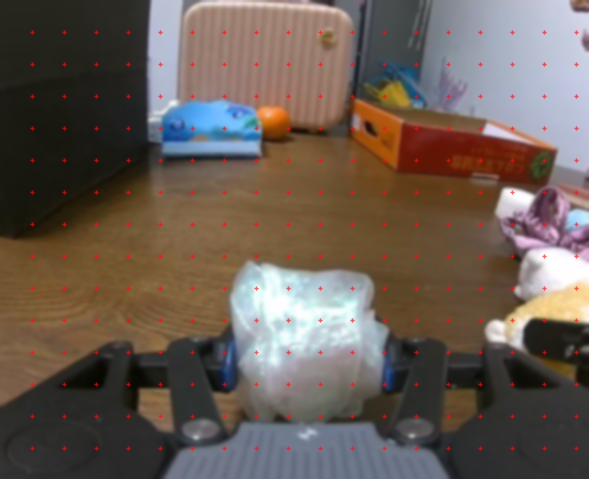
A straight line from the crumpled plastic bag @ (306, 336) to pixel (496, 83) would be 1.992 m long.
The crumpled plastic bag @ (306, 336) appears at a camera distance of 0.105 m.
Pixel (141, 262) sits 0.250 m from the camera.
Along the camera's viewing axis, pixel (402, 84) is 2.566 m out.
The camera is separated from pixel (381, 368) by 0.108 m.
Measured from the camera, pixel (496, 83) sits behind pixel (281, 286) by 1.460 m.
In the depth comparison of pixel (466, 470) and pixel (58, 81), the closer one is pixel (466, 470).
